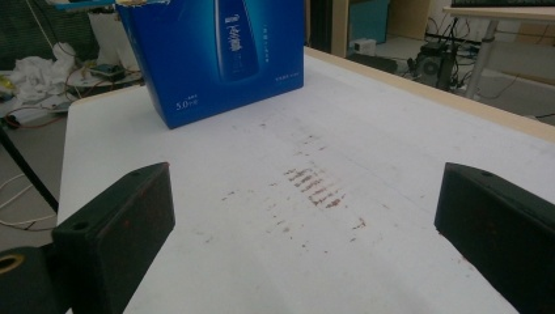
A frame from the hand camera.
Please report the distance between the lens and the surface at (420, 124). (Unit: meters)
Roughly 0.388m.
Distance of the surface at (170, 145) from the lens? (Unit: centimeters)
Roughly 41.0cm from the viewpoint.
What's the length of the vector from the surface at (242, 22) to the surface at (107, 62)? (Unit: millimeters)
2865mm or so.
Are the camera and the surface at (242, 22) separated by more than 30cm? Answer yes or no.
yes
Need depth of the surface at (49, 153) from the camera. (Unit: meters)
That's 2.026m.
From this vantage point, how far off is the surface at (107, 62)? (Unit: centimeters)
271.6cm or so.
